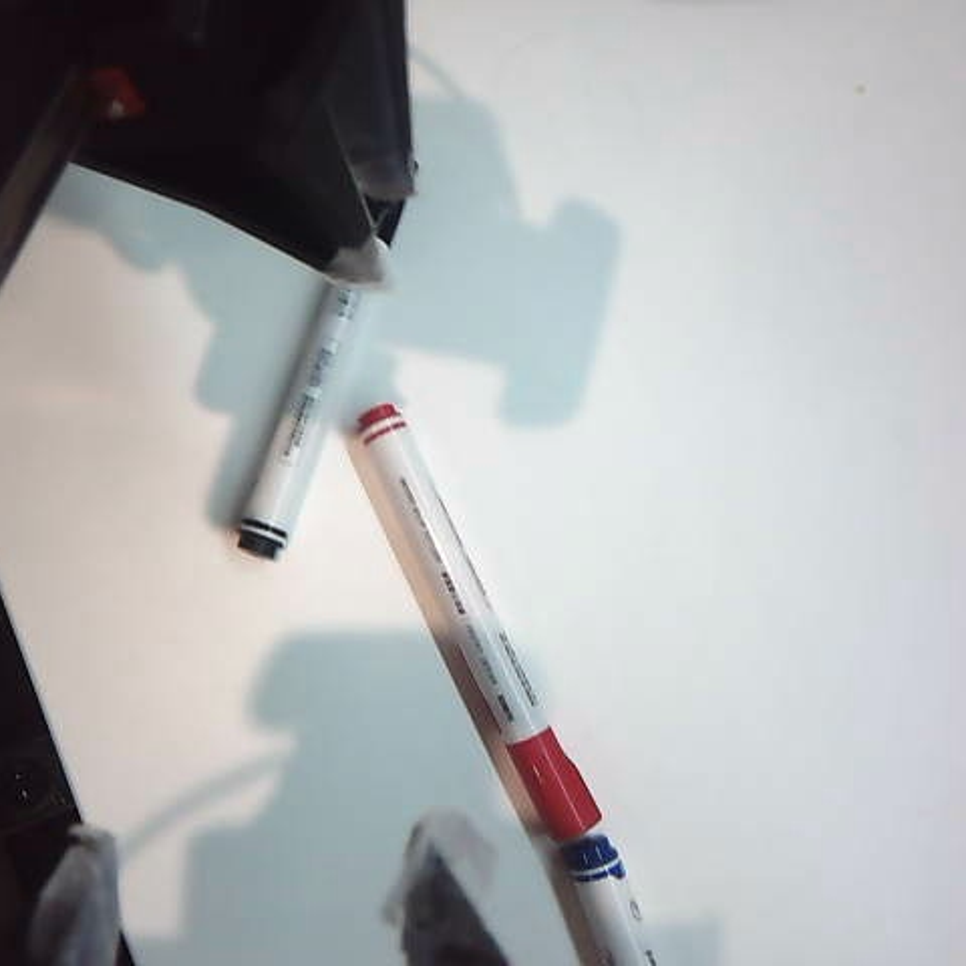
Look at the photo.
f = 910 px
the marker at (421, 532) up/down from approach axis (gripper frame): 3.3 in down
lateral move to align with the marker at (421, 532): 1.1 in to the right
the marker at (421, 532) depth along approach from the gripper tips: 6.9 in
